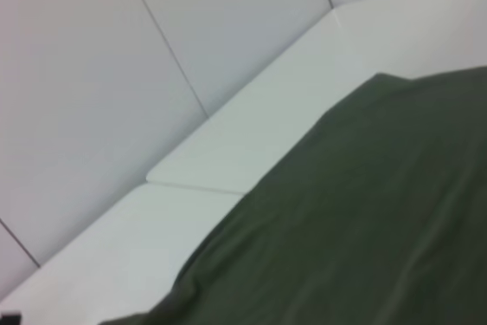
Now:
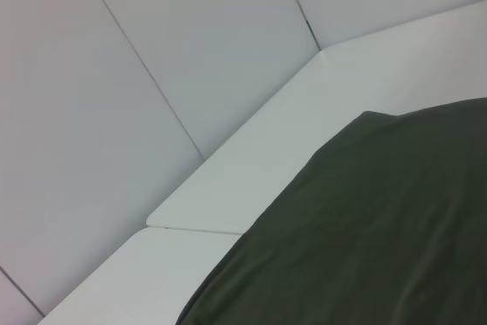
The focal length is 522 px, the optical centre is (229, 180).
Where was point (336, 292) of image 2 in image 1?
[340, 256]
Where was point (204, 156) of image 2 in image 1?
[207, 113]
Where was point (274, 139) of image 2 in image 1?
[281, 98]
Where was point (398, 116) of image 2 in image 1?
[412, 79]
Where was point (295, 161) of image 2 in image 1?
[302, 122]
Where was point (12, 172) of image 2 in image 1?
[11, 119]
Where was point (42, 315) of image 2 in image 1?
[38, 265]
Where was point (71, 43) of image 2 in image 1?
out of view
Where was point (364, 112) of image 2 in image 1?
[377, 73]
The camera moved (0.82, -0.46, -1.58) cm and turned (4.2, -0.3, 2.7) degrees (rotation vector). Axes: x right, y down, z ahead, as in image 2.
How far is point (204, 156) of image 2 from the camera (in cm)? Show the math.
Same point in image 1: (207, 113)
Lens distortion: small
Without the rotation = (207, 113) rotated by (-4.2, 0.3, -2.7) degrees = (208, 153)
Disparity in x = 208 - 204 = 4 px, too small to triangulate
Estimated depth ≈ 102.9 cm
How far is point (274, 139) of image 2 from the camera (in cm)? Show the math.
Same point in image 1: (281, 98)
Lens distortion: small
Without the rotation = (281, 98) rotated by (-4.2, 0.3, -2.7) degrees = (280, 134)
Disparity in x = 280 - 274 = 6 px, too small to triangulate
Estimated depth ≈ 88.7 cm
